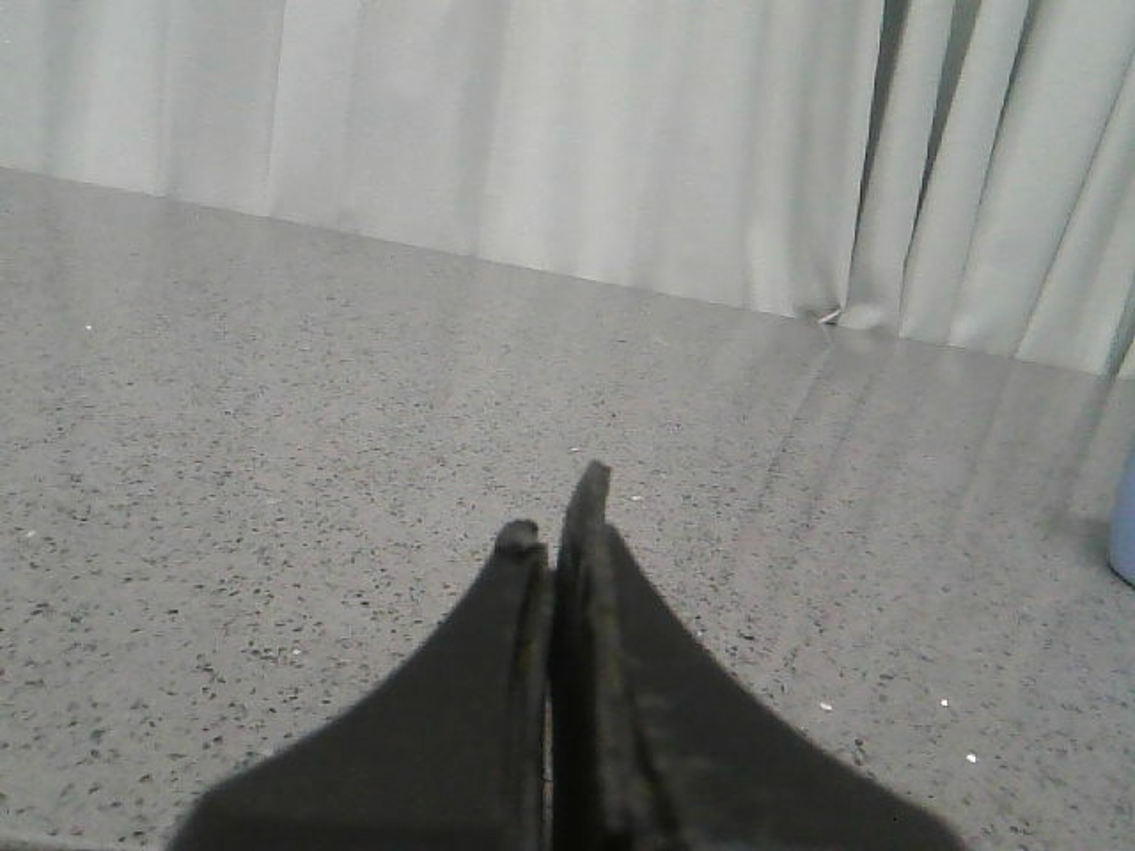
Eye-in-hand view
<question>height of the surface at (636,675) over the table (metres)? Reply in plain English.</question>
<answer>Its height is 0.116 meters.</answer>
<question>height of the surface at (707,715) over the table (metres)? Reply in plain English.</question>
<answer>It's 0.118 meters up.</answer>
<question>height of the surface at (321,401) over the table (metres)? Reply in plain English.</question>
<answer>Its height is 0.000 meters.</answer>
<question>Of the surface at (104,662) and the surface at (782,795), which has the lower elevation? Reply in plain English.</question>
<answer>The surface at (104,662) is lower.</answer>
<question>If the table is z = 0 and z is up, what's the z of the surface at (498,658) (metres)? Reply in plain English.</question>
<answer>It's 0.113 meters up.</answer>
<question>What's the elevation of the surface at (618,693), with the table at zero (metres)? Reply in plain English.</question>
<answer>Its height is 0.116 meters.</answer>
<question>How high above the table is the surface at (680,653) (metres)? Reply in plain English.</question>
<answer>It's 0.115 meters up.</answer>
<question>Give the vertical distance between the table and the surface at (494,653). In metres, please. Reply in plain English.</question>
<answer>Its height is 0.113 meters.</answer>
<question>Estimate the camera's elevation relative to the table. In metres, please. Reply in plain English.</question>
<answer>The camera is at 0.165 meters.</answer>
